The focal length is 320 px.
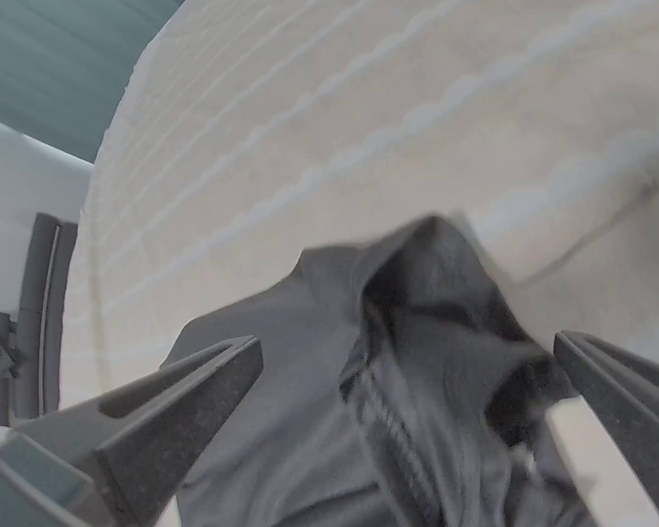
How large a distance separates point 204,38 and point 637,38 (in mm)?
651

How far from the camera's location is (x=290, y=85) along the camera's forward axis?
260 millimetres

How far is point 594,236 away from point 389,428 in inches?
4.55

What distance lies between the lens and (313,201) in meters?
0.21

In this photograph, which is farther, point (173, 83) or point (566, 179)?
point (173, 83)

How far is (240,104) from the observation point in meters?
0.32

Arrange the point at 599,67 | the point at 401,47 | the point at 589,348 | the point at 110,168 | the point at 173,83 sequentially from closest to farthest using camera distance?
the point at 589,348, the point at 599,67, the point at 401,47, the point at 173,83, the point at 110,168

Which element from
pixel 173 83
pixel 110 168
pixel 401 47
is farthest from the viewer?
pixel 110 168

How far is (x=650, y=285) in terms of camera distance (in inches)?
3.39

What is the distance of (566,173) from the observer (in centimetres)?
11.0

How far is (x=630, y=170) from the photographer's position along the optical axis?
0.09 m

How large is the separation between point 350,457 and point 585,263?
0.433ft

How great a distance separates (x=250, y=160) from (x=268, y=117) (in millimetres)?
41

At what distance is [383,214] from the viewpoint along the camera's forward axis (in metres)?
0.17

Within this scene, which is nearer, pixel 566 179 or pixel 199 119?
pixel 566 179

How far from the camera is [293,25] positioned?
28.8 centimetres

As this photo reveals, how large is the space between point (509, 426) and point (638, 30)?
19.6 centimetres

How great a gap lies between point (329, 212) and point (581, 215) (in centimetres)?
14.1

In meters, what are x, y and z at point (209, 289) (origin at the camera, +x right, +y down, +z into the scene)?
(-0.103, 0.024, 0.281)

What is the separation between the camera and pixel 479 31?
0.14 meters

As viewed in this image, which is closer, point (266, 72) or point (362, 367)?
point (362, 367)

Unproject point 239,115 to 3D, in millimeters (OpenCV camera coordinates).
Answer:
(-99, -147, 310)

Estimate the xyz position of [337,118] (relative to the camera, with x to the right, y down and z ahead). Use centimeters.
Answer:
(0.3, -10.0, 21.1)
